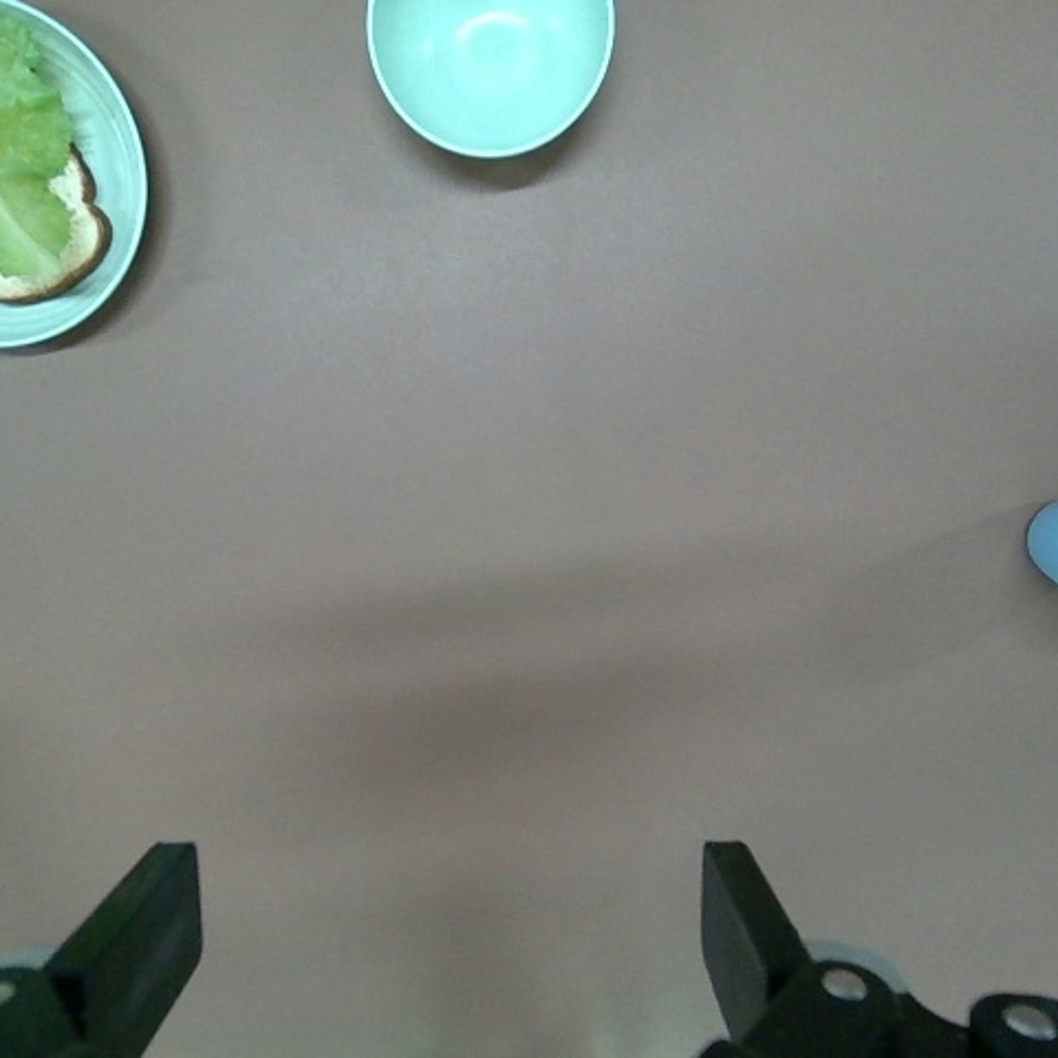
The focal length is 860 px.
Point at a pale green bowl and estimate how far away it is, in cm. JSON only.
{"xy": [488, 78], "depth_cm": 50.5}
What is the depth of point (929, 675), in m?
0.584
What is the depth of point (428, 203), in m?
0.526
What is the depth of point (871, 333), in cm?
54.2
